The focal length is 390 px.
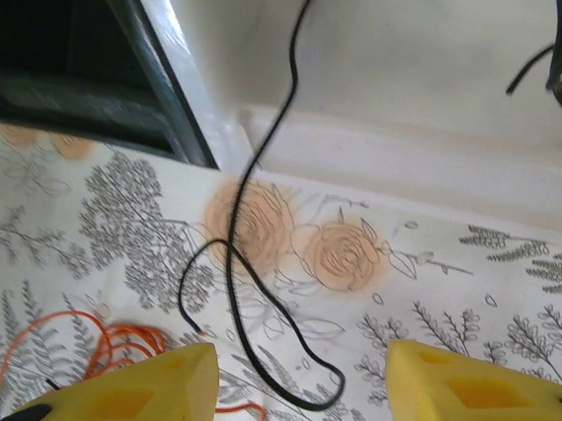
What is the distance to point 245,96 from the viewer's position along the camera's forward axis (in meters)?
0.106

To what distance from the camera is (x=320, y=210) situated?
0.481ft

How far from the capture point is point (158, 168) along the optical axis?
17.5 centimetres

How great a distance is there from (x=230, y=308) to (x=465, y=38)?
0.134 metres

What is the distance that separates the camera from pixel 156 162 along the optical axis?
0.175 meters

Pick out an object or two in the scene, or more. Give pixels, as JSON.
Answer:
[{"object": "thin black wire", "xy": [237, 273]}]

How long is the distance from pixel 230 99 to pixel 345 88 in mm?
52

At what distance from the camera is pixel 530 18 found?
0.113 metres

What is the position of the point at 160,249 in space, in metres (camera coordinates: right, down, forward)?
(-0.055, 0.018, 0.177)

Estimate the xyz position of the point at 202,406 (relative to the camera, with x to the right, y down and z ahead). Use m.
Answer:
(-0.016, 0.041, 0.081)

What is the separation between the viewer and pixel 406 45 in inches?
5.05

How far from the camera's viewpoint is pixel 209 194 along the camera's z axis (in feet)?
0.542

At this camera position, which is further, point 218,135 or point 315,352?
point 315,352

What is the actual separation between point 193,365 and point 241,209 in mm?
88

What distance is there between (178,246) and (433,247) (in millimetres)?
107

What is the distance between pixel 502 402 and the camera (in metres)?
0.067

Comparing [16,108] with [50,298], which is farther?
[50,298]

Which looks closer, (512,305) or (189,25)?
(189,25)
